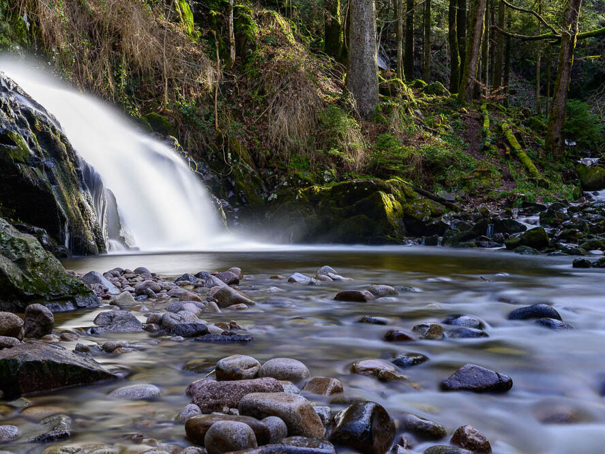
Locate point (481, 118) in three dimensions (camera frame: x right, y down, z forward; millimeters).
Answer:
(6497, -3931, 18170)

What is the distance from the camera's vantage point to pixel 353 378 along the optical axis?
2.46m

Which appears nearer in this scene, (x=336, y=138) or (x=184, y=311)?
(x=184, y=311)

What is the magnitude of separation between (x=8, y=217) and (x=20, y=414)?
5.61 meters

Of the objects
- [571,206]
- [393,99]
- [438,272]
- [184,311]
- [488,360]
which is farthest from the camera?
[393,99]

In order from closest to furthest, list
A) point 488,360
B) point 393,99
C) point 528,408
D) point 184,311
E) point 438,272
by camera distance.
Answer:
point 528,408 < point 488,360 < point 184,311 < point 438,272 < point 393,99

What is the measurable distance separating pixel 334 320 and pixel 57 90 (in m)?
9.21

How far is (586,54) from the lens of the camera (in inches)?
1226

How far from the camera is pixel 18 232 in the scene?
13.3 feet

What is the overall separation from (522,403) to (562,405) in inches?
6.9

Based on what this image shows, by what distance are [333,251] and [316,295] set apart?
484 cm

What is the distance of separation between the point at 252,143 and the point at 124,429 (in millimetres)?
11314

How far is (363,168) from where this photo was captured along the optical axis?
13059 millimetres

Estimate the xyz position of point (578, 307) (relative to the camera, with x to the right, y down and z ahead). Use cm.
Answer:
(232, 68, 423)

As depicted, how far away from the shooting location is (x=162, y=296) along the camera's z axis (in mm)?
4463

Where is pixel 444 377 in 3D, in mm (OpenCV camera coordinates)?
(707, 749, 2498)

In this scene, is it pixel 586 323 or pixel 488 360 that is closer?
pixel 488 360

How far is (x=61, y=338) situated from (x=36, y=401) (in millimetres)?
931

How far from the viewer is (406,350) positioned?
2.94 metres

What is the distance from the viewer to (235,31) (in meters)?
14.3

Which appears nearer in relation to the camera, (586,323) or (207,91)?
(586,323)

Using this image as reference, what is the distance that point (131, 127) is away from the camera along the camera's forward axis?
11227 millimetres

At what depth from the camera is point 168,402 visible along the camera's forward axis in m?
2.13
